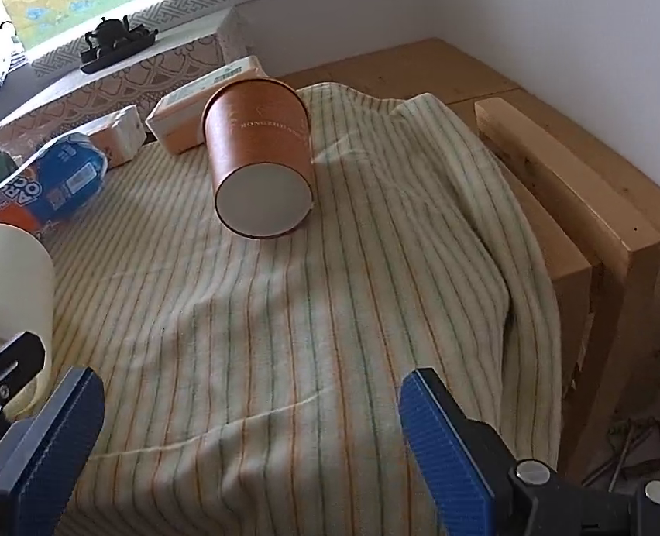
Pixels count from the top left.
Estimate depth: the surface at x=32, y=67. Use a full sentence.
The camera sees the surface at x=32, y=67 at a depth of 59 inches.

Which is nearer to the camera, would you say: the surface at x=266, y=261 or the surface at x=409, y=342? Use a full sentence.
Of the two, the surface at x=266, y=261 and the surface at x=409, y=342, the one nearest the camera is the surface at x=409, y=342.

What distance is the surface at x=330, y=25 from the camera at? Use a full sentence.
Looking through the camera, the surface at x=330, y=25 is about 64 inches away.

Depth of the surface at x=313, y=441 from the viewer? Use a full sentence.
The range from the camera to the surface at x=313, y=441 is 6 inches.

Out of the surface at x=190, y=351 and the surface at x=427, y=414, which one is the farther away? Use a full sentence.
Measured from the camera, the farther of the surface at x=190, y=351 and the surface at x=427, y=414 is the surface at x=190, y=351.

